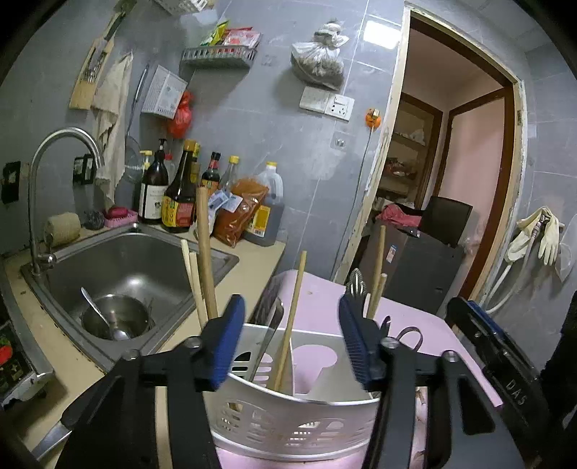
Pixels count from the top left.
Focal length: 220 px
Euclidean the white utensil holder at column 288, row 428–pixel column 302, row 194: 0.66 meters
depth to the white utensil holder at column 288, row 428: 0.11 meters
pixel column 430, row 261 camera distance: 1.08 meters
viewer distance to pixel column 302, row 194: 0.71 meters
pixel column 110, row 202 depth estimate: 0.45 meters
